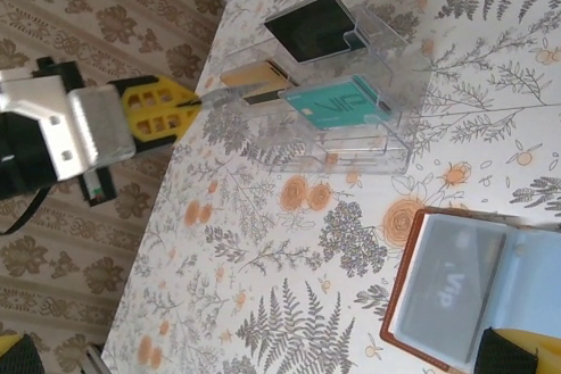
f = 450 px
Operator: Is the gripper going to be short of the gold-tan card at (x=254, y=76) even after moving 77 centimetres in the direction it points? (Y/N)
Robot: N
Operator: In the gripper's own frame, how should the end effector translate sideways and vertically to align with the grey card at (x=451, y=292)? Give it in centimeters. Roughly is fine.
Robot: right: 13 / down: 12
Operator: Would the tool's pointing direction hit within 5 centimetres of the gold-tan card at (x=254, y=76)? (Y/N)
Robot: Y
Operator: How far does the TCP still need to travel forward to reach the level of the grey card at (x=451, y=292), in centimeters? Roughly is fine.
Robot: 17
